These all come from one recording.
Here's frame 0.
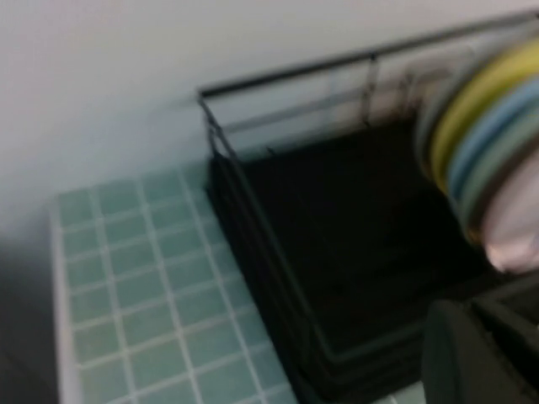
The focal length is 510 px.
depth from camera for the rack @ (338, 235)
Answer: 53.5 centimetres
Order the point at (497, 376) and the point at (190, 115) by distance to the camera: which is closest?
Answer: the point at (497, 376)
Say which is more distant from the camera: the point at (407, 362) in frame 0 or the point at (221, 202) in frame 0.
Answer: the point at (221, 202) in frame 0
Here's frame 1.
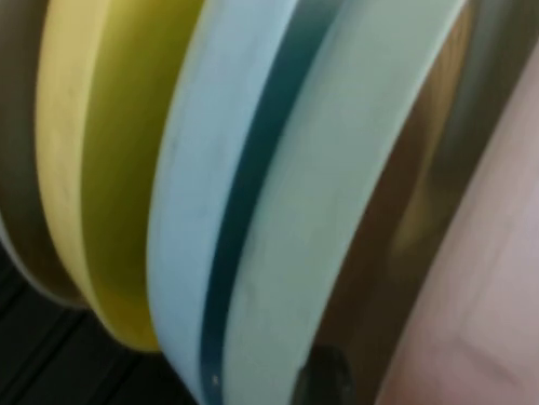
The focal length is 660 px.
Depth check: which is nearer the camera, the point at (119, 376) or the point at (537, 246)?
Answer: the point at (537, 246)
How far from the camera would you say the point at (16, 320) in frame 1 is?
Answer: 29.3 centimetres
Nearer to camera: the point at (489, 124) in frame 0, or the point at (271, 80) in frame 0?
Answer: the point at (489, 124) in frame 0
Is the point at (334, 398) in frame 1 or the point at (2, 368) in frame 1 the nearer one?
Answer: the point at (334, 398) in frame 1
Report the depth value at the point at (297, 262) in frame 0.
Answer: 51.1 centimetres
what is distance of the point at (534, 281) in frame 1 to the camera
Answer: 9.6 centimetres
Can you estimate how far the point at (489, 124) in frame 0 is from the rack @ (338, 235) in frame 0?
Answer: 19.0 centimetres
